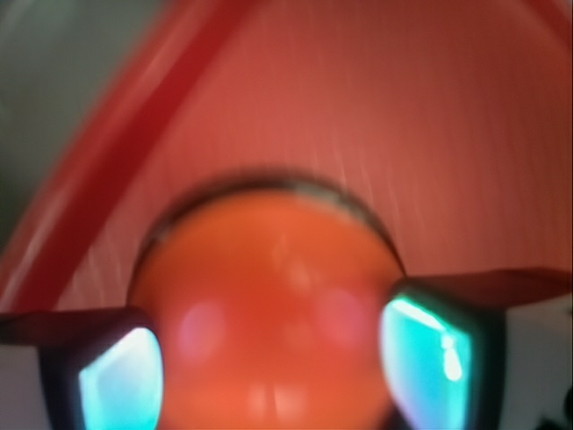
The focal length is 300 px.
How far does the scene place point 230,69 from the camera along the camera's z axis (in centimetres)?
10.2

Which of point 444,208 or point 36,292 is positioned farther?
point 444,208

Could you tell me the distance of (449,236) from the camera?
4.30 inches

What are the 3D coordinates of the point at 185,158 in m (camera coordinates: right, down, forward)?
(-0.030, -0.021, 0.103)

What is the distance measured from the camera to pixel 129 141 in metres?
0.088

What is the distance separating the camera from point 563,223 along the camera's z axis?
4.40 inches

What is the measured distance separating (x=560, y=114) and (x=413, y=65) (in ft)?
0.231

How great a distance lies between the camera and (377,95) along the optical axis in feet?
0.345

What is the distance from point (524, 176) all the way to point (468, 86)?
0.042 metres

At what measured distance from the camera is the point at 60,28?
0.106m

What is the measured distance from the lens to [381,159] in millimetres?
106

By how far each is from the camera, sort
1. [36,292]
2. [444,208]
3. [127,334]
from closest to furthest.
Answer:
[127,334] → [36,292] → [444,208]

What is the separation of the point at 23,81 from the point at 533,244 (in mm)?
214

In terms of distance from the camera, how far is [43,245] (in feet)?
0.269

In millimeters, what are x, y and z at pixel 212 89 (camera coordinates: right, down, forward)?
(-21, -45, 102)

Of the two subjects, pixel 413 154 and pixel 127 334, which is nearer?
pixel 127 334

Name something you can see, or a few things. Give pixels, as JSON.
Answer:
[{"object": "orange button", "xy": [270, 296]}]
